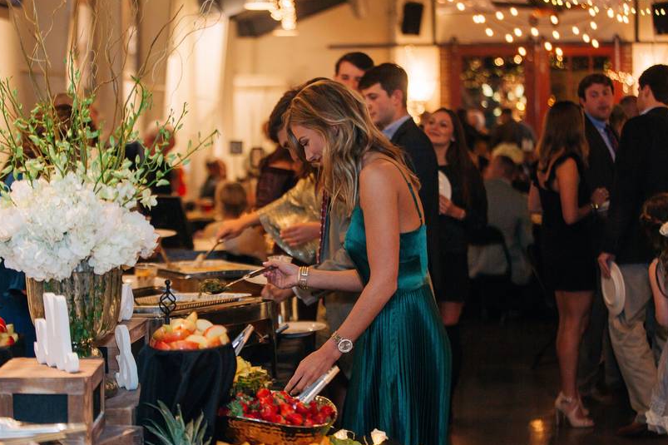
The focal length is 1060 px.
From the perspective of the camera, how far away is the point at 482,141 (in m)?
10.8

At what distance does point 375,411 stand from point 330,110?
84cm

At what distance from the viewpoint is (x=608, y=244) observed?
4978 mm

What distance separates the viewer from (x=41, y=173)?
2548 millimetres

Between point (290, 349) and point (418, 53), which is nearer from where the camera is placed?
point (290, 349)

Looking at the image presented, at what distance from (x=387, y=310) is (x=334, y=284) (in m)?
0.20

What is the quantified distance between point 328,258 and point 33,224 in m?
1.56

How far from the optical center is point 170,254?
18.6 feet

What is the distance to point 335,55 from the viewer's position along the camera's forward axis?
61.0ft

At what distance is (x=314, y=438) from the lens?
7.63 ft

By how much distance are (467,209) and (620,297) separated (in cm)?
102

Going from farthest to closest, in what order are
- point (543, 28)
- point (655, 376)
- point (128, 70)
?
point (543, 28), point (128, 70), point (655, 376)

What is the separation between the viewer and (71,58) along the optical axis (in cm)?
233

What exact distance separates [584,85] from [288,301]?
2.00 m

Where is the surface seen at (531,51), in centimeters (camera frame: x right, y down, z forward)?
(326, -283, 1757)

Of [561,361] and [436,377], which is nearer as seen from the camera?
[436,377]

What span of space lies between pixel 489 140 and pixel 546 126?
22.0ft

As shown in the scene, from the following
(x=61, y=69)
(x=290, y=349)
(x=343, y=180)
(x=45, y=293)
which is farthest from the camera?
(x=61, y=69)

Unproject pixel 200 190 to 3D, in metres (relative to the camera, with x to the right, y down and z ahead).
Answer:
(-1.79, -0.43, 14.28)

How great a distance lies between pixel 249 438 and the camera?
233cm

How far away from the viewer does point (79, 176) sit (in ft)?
7.30

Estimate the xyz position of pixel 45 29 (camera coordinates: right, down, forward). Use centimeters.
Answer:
(-193, -129, 708)

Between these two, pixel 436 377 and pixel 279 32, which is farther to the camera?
pixel 279 32
